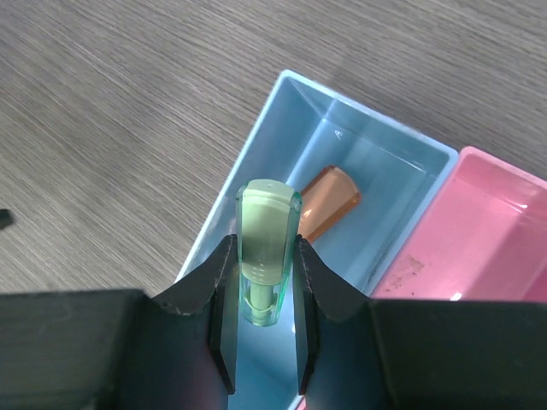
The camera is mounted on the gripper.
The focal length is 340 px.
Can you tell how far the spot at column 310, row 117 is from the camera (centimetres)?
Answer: Roughly 18.7 centimetres
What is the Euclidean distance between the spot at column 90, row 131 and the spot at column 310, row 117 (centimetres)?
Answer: Roughly 17.3 centimetres
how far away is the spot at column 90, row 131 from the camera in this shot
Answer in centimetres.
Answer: Roughly 25.3 centimetres
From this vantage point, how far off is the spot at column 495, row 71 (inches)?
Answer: Roughly 6.8 inches
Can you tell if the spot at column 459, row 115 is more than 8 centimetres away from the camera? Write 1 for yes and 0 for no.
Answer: 1
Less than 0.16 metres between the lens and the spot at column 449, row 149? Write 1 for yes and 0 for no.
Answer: 1
